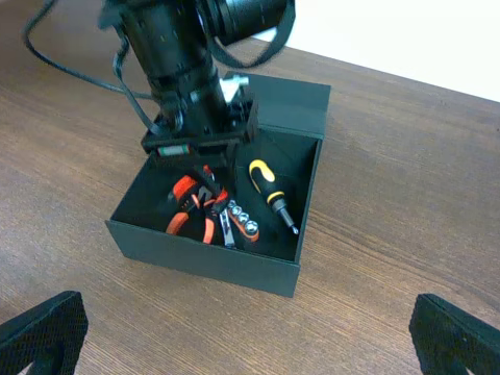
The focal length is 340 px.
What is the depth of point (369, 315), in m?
0.36
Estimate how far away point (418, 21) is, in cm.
59.2
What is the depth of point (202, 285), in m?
0.38
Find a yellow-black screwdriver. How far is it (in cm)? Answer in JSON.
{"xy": [264, 178], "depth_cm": 44.8}
